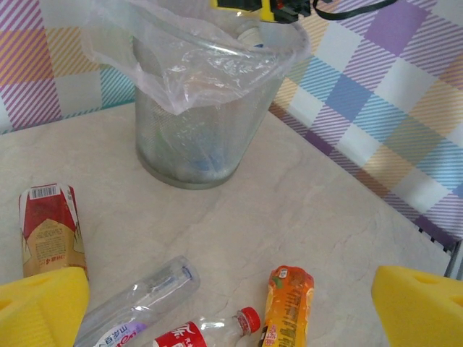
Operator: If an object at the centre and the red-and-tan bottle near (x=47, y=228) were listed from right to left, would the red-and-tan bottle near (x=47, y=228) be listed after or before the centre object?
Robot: after
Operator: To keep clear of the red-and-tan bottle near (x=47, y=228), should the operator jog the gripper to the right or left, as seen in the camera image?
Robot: right
